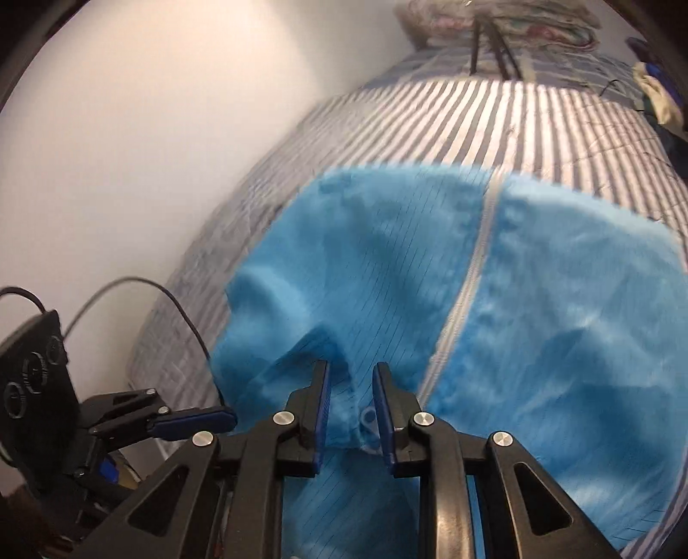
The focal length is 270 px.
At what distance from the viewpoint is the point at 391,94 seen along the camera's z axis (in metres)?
0.378

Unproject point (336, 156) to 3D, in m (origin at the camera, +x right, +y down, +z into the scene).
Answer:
(-0.014, -0.193, 0.326)

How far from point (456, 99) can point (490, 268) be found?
0.331m

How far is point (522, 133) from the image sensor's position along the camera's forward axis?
20.5 centimetres

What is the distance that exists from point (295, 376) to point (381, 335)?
5.4 cm

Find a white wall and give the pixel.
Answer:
(128, 150)

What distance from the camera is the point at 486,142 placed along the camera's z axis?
22.1 centimetres

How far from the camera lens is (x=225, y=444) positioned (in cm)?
6.6

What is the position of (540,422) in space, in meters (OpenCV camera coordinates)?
(0.092, 0.060, 0.089)

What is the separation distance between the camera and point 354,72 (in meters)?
0.497

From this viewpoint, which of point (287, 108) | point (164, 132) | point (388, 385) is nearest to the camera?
point (388, 385)

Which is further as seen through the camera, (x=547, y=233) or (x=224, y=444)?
(x=547, y=233)

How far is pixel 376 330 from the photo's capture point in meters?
0.145

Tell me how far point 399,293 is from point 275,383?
8.8 centimetres

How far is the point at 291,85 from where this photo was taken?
0.404 meters

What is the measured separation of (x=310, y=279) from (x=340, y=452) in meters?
0.108

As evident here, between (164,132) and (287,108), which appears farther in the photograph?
(287,108)

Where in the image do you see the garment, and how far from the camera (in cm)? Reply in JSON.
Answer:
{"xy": [537, 301], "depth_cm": 11.5}

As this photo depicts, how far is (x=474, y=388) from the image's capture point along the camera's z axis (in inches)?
4.44
